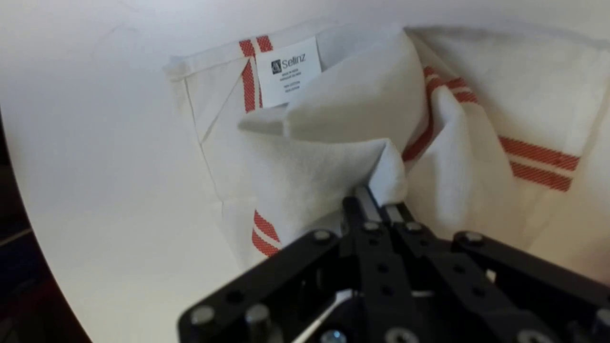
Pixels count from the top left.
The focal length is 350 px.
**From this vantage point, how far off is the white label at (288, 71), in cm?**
The camera is 26.7 cm from the white label at (288, 71).

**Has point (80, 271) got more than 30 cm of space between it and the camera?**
Yes.

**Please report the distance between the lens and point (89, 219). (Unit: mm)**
375 mm, roughly.

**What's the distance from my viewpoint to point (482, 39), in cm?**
Its depth is about 23.1 cm.

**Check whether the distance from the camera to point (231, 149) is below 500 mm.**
Yes.

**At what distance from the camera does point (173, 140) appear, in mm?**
315 mm, roughly.

